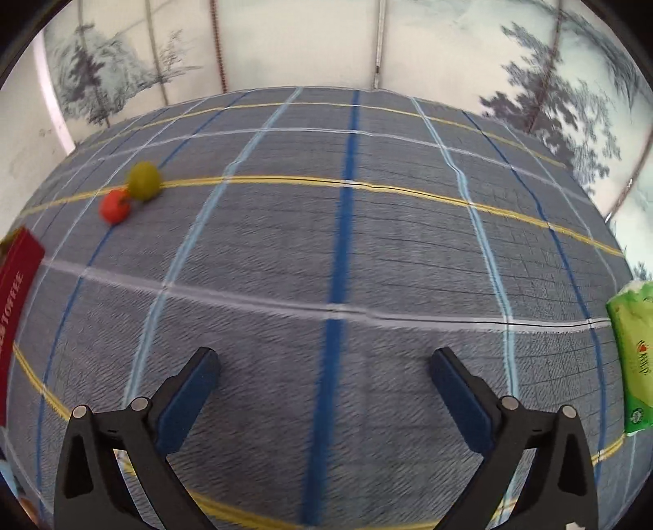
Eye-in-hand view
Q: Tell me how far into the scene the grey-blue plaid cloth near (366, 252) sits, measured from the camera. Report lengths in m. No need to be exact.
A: ~0.15 meters
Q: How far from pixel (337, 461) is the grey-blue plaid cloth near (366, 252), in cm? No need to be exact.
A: ~11 centimeters
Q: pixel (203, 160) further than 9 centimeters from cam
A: yes
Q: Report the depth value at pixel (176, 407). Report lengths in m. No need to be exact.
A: ~0.07 meters
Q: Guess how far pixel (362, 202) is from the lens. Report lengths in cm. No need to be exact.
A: ~17 centimeters
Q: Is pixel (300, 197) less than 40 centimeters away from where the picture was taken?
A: yes
